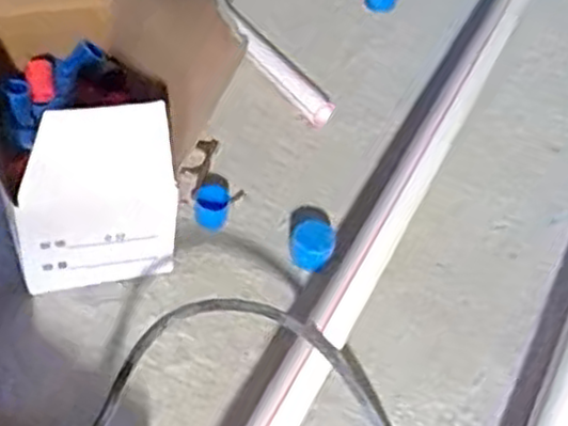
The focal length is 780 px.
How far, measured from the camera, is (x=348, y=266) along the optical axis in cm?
52.2

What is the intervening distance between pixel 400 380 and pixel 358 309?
2.16 inches

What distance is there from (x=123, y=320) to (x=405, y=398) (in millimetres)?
176

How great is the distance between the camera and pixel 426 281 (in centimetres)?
53.1

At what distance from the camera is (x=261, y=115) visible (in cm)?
61.2

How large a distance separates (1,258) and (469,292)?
0.308m

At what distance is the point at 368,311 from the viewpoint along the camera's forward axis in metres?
0.505

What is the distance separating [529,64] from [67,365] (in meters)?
0.449

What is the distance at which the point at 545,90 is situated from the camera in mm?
666

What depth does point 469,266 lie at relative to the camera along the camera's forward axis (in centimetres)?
54.2

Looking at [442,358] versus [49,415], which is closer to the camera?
[49,415]

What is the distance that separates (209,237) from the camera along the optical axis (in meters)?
0.532

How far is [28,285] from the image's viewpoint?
47.3 centimetres

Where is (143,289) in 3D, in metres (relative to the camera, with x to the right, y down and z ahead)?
(-0.091, 0.050, 0.496)

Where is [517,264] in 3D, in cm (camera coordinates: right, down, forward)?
(15.2, 3.5, 54.4)

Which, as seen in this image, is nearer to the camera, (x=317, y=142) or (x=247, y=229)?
(x=247, y=229)

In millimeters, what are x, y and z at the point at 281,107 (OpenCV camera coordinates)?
(-4, -82, 616)

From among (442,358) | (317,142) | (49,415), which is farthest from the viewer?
(317,142)

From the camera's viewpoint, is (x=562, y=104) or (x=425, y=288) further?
(x=562, y=104)

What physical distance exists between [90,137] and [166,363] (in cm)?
14.6

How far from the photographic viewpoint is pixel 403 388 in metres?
0.472

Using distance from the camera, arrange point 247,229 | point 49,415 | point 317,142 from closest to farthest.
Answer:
1. point 49,415
2. point 247,229
3. point 317,142

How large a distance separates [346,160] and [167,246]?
0.541 ft
